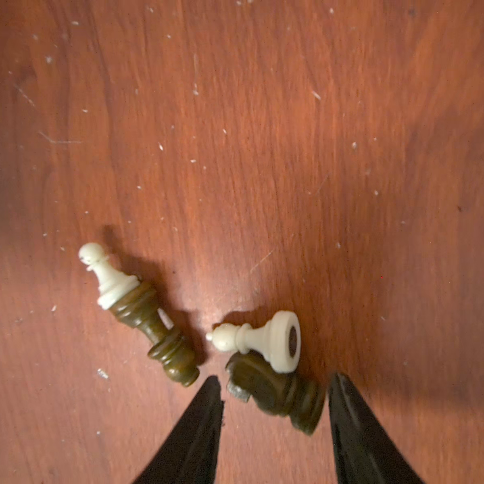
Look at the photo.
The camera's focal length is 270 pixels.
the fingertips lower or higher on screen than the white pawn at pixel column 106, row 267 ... lower
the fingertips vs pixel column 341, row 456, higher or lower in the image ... higher
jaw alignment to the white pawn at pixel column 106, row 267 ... left: 6.9 centimeters; up: 3.1 centimeters
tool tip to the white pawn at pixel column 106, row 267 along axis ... 2.7 centimeters
